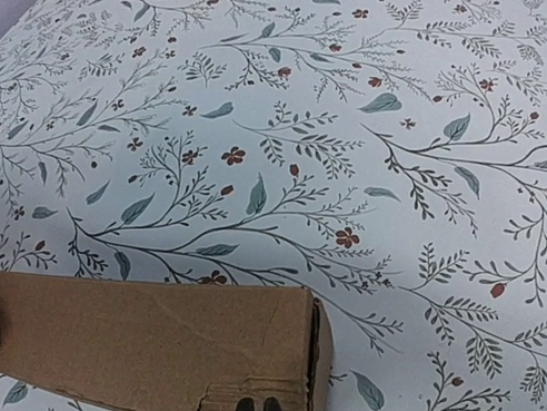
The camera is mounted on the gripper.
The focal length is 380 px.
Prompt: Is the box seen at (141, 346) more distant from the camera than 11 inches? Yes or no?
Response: no

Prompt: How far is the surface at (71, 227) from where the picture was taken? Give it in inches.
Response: About 11.0 inches from the camera.

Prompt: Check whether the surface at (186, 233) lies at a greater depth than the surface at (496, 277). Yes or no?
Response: yes

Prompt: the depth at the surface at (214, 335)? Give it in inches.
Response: Depth: 4.9 inches.

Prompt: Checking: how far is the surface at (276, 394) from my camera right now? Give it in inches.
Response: The depth is 4.3 inches.

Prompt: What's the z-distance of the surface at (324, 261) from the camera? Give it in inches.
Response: Estimated at 9.1 inches.

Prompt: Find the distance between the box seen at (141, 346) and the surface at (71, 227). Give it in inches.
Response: I'd say 7.6 inches.

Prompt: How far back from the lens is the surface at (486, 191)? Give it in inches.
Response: Maybe 9.1 inches.

